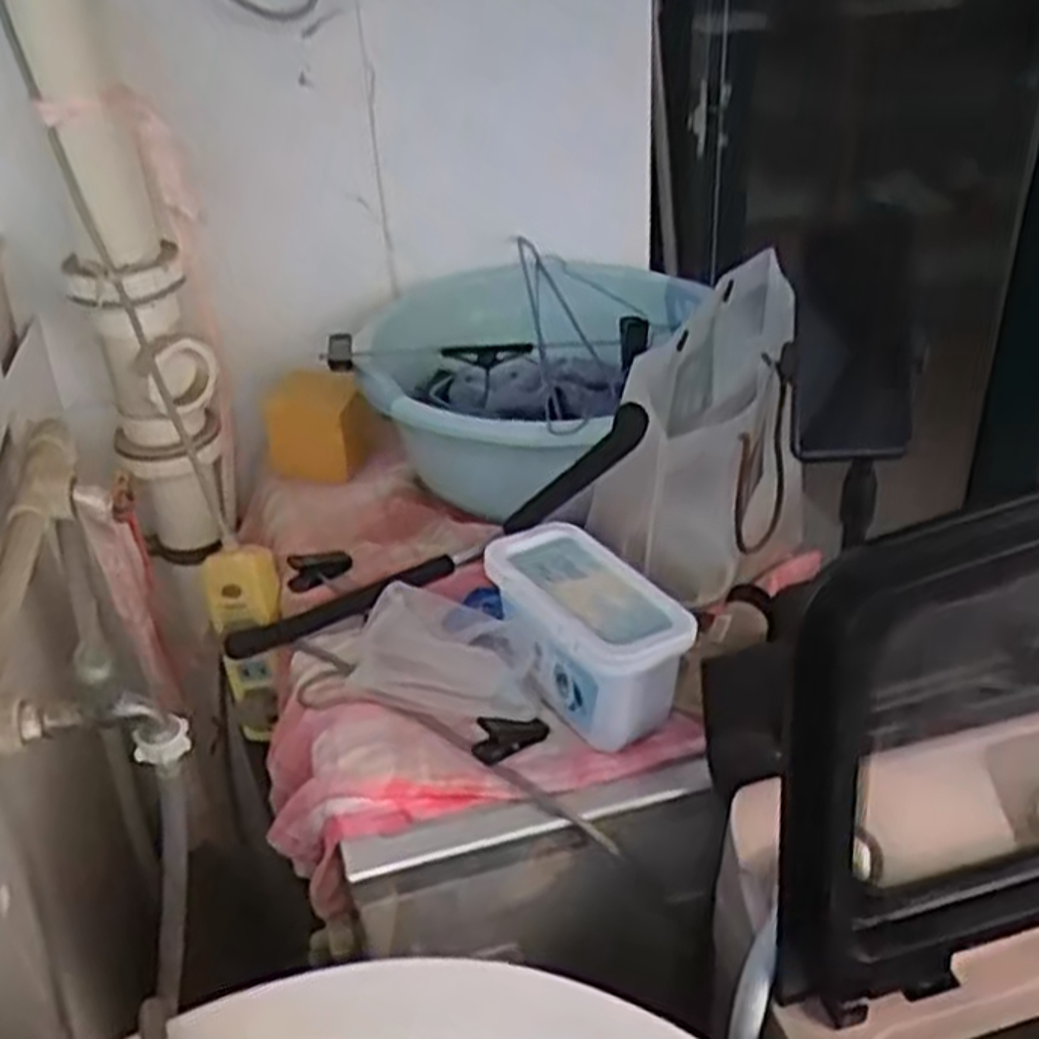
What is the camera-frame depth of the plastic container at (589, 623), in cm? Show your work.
Opposite edges: (483, 558), (673, 704)
Actual span parallel to the image plane ≈ 17.2 cm
Span in pixels = √((673 - 483)² + (704 - 558)²) = 240 px
Focal length ≈ 1070 px
Depth = focal length × actual span / span in pixels = 1070 × 17.2 / 240 = 76.7 cm
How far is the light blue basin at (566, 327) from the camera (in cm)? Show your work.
Opposite edges: (436, 494), (696, 282)
Actual span parallel to the image plane ≈ 33.2 cm
Span in pixels = √((696 - 436)² + (494 - 282)²) = 335 px
Depth = focal length × actual span / span in pixels = 1070 × 33.2 / 335 = 106.0 cm
